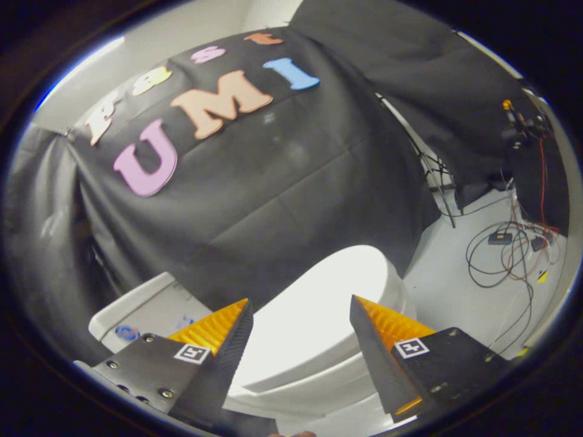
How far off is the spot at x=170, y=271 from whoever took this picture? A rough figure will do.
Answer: 0.63 m
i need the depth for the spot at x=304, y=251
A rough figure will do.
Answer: 0.71 m
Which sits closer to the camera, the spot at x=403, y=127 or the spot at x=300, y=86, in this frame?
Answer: the spot at x=300, y=86
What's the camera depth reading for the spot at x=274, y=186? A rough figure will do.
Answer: 0.70 m
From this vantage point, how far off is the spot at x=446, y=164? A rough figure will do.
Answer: 0.86 m
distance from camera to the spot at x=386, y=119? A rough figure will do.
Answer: 0.81 m
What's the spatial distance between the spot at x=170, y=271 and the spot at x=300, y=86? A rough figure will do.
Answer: 1.04 m
